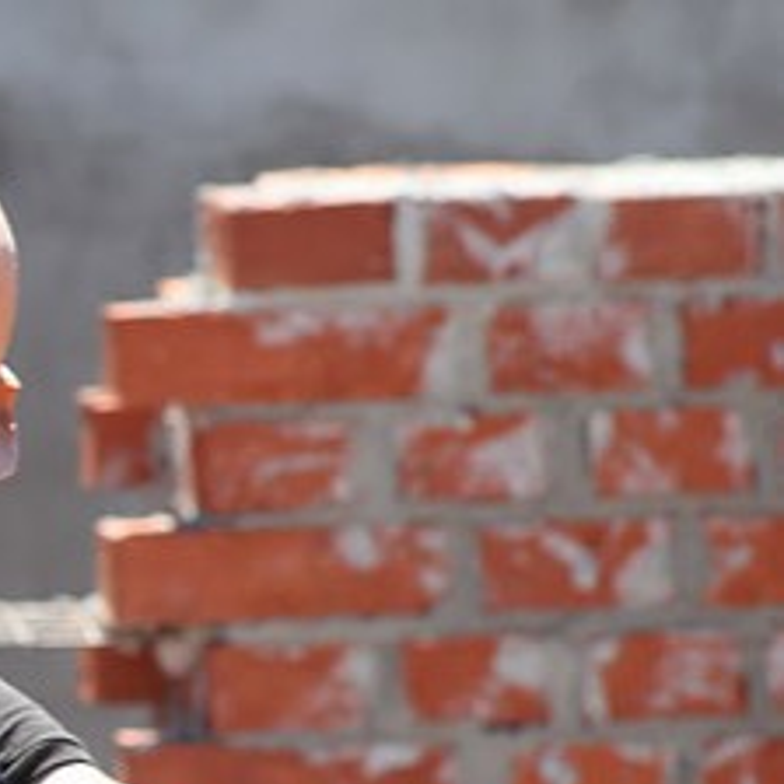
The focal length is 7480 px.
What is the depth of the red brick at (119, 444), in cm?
894.5
